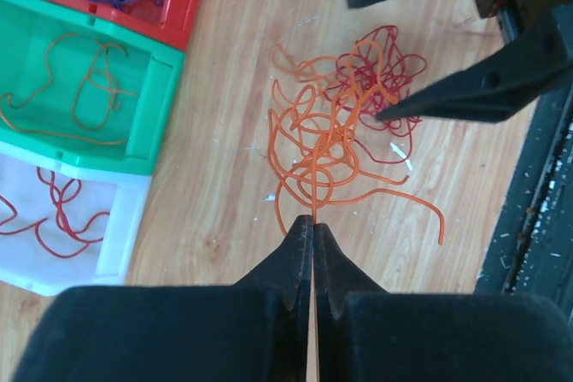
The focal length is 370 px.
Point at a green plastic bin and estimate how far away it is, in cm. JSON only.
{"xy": [5, 23], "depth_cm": 33.8}
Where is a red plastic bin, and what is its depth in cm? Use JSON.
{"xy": [163, 23], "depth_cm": 31.7}
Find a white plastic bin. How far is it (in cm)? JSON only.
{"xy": [10, 257], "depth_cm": 34.0}
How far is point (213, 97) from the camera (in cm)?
37.0
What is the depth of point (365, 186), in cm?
37.2
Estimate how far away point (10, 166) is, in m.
0.387
